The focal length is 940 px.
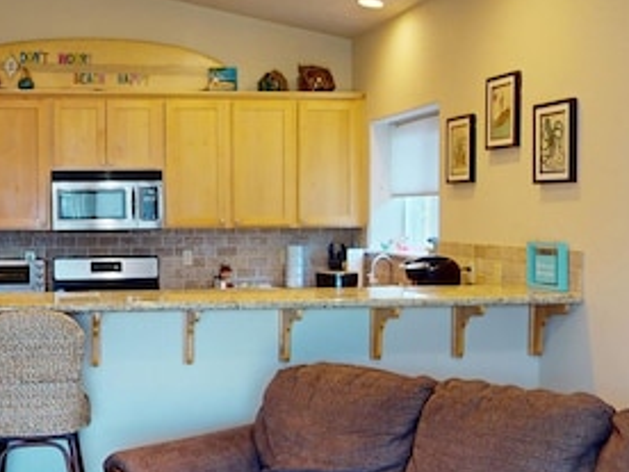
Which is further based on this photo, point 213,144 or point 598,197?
point 213,144

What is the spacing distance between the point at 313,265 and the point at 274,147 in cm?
96

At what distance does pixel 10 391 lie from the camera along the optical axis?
127 inches

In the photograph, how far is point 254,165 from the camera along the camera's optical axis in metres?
6.60

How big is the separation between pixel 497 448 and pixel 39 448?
195 cm

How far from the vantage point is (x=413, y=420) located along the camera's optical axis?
3.02 m

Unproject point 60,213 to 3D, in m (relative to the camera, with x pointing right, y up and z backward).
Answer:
(-1.72, 0.16, -6.19)

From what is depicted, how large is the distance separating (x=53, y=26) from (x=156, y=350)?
3.43 m

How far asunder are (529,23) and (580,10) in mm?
380

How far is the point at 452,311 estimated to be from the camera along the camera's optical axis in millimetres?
4230

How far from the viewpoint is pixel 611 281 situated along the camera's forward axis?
3.88 metres

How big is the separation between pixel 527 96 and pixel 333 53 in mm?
2707

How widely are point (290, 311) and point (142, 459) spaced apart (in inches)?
44.9

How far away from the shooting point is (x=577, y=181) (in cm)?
409

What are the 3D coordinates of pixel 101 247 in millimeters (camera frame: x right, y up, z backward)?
(-1523, -79, -6571)

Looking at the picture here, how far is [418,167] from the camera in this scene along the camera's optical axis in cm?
604

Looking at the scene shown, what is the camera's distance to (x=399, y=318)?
13.7 feet

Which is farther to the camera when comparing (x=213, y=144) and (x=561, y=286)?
(x=213, y=144)

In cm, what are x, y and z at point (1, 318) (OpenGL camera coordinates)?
(-111, -29, -321)

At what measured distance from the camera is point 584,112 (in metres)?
4.04

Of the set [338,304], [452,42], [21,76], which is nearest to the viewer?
[338,304]

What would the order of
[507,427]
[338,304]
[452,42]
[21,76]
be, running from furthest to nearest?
1. [21,76]
2. [452,42]
3. [338,304]
4. [507,427]
